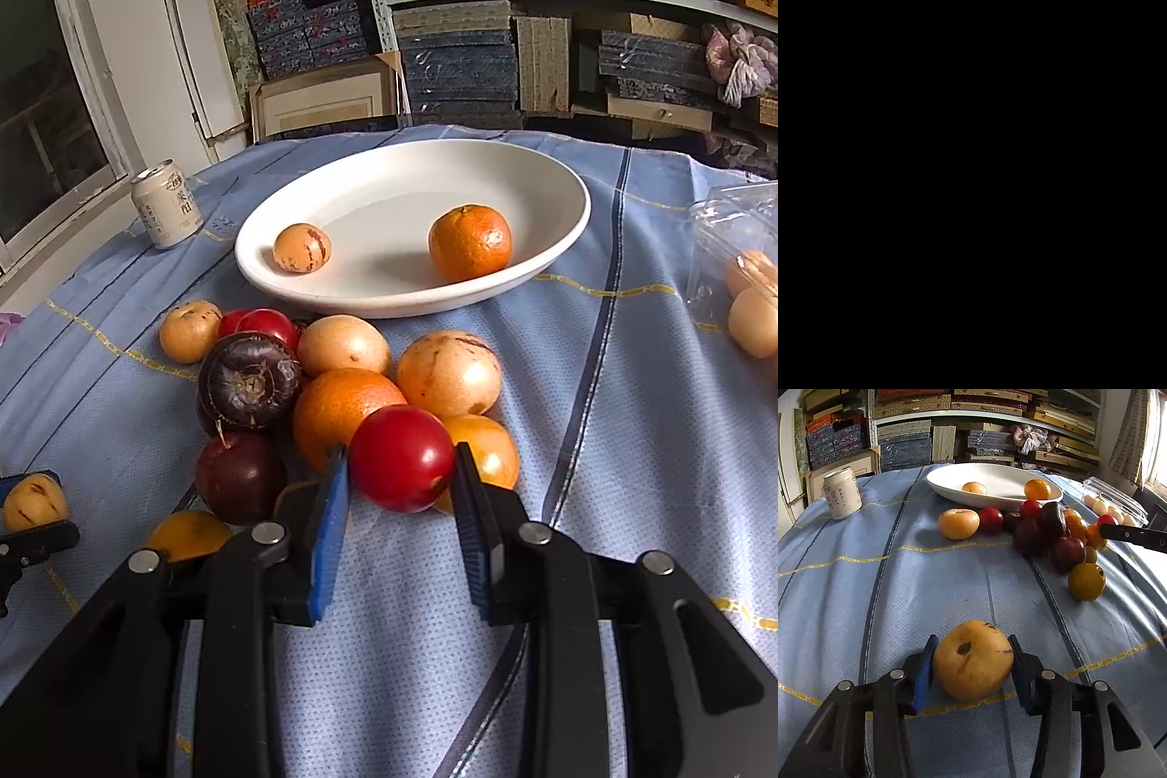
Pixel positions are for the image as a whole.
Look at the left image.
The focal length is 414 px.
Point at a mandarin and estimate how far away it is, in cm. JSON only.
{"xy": [469, 241], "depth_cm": 21.4}
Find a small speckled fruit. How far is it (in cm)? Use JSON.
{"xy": [302, 247], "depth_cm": 26.4}
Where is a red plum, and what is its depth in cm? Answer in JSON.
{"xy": [401, 467], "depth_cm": 10.6}
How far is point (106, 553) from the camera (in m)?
0.158
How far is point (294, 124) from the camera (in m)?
1.377
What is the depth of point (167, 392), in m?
0.235
